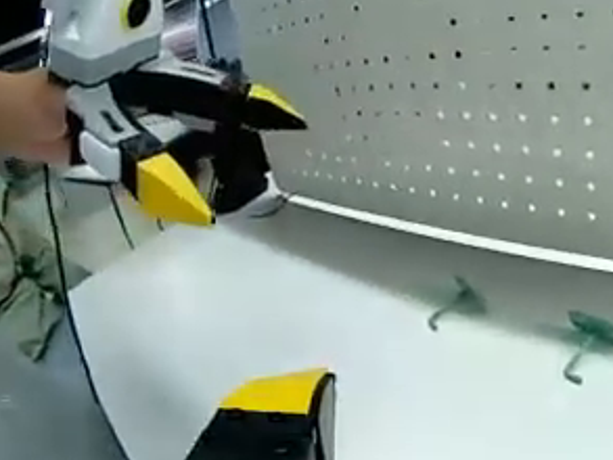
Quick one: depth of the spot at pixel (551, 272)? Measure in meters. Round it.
0.32 m
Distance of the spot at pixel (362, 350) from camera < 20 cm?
no
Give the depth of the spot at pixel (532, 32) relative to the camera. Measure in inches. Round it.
10 in
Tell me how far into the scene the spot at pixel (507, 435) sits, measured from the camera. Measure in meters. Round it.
0.22 m
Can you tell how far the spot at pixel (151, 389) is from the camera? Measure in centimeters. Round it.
36 cm
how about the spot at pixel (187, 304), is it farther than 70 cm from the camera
no
